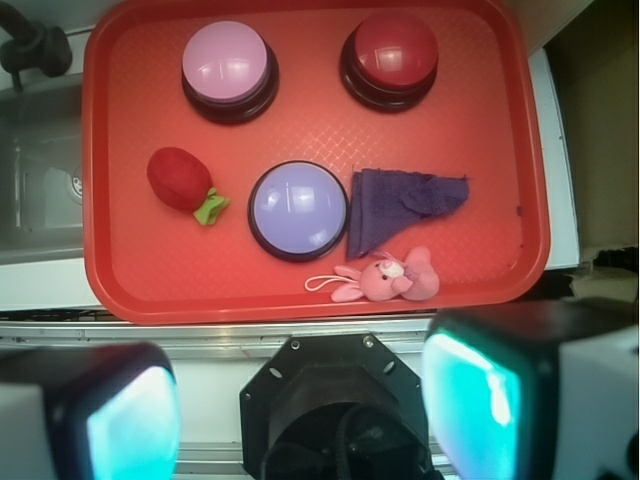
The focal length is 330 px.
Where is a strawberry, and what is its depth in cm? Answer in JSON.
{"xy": [178, 180], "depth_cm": 25.6}
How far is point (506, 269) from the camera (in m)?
0.295
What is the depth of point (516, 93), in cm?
29.5
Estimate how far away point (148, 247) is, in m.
0.291
